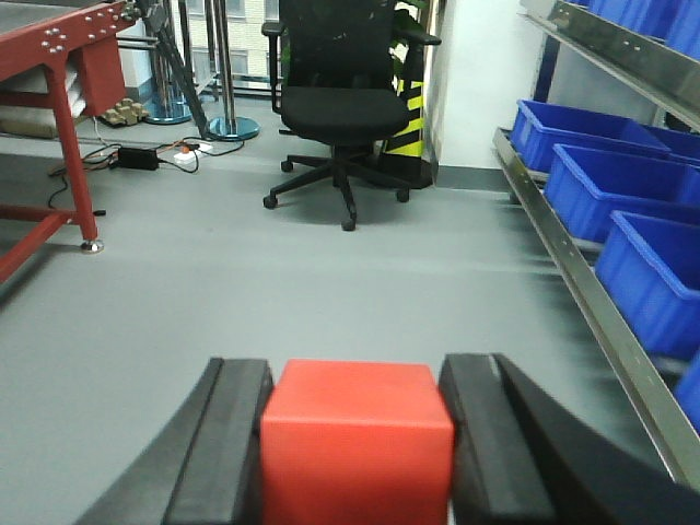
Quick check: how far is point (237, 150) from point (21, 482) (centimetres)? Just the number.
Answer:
195.6
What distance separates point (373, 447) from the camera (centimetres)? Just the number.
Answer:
9.1
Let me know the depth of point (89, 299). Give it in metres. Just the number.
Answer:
1.731
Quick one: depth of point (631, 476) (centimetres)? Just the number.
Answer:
6.9
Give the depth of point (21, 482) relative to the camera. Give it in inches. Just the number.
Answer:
46.6
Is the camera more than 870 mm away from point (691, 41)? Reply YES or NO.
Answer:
YES.
